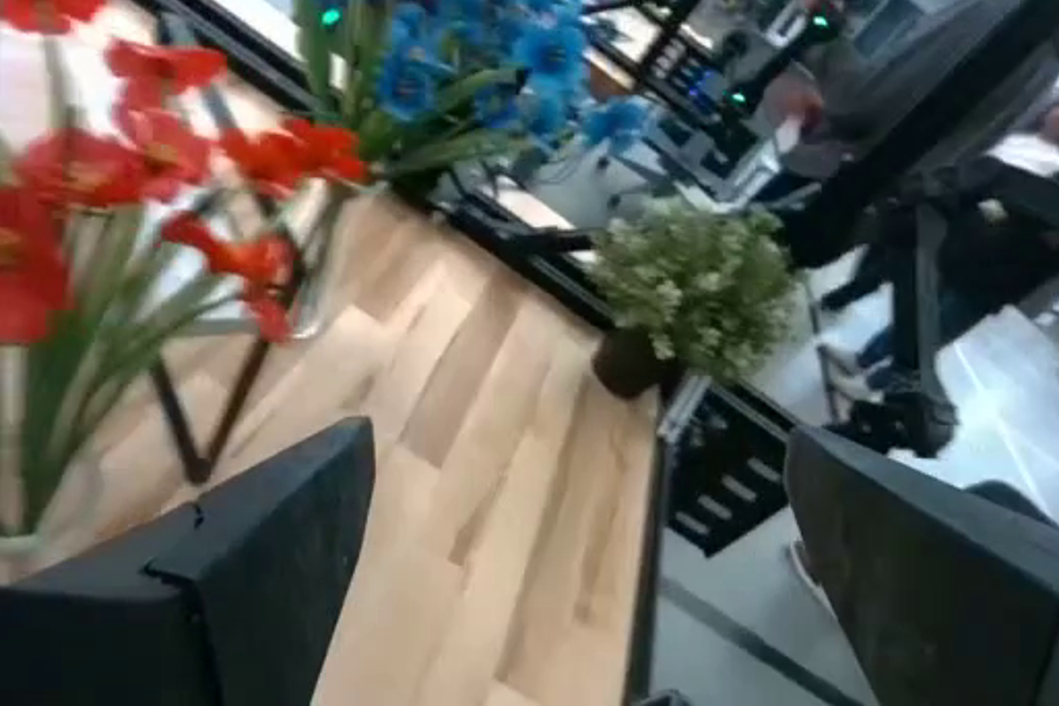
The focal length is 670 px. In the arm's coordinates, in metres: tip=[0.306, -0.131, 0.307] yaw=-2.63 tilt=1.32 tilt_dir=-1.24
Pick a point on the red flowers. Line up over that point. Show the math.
Red flowers: pixel (73, 190)
Going straight down, the gripper lands: below the picture
Error right in the picture ≈ -0.114 m
Error up in the picture ≈ 0.099 m
Picture right, in the arm's axes = (cos(yaw), sin(yaw)) = (cos(-2.63), sin(-2.63)) = (-0.872, -0.490)
Picture up, in the arm's axes = (-sin(yaw), cos(yaw)) = (0.490, -0.872)
Move = error right · picture right + error up · picture up = -0.114 · (-0.872, -0.490) + 0.099 · (0.490, -0.872) = (0.148, -0.030) m
New position = tip + move = (0.306, -0.131) + (0.148, -0.030) = (0.454, -0.161) m
Distance to move = √(0.148² + (-0.030)²) = 0.151 m
Lined up before moving (within 0.02 m)? 0.151 ≥ 0.02, so no
